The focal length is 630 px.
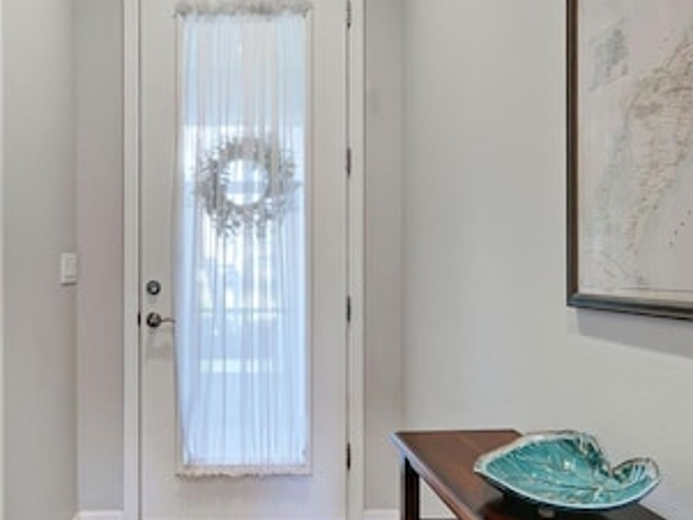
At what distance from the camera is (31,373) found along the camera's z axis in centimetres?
192

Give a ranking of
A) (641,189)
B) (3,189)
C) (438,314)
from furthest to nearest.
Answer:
(438,314) > (3,189) > (641,189)

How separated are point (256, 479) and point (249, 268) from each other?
920 mm

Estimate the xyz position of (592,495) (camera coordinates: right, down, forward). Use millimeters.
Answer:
(376, 374, 1081)

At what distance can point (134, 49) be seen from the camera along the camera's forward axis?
257 centimetres

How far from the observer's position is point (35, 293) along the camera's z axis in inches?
77.7

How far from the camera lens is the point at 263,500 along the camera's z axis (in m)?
2.70

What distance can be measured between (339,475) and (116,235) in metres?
1.42

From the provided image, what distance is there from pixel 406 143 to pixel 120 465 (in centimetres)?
184

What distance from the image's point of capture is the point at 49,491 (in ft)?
7.01

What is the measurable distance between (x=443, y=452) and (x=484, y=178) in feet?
2.85

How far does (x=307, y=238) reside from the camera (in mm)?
2701

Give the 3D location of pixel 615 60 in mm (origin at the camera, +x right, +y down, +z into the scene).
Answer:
(499, -382, 1315)

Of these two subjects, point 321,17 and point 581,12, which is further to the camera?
point 321,17

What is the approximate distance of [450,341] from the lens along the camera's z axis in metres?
2.25

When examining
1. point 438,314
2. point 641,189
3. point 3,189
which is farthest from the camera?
point 438,314

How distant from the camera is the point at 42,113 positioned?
206cm

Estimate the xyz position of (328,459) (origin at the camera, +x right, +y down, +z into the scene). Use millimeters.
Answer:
(-101, 864, 2744)

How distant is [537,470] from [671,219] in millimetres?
496

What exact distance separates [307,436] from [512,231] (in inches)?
54.7

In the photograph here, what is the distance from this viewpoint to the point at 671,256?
1.17m

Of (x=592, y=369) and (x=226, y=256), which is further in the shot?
(x=226, y=256)

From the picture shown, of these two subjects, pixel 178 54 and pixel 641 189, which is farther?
pixel 178 54
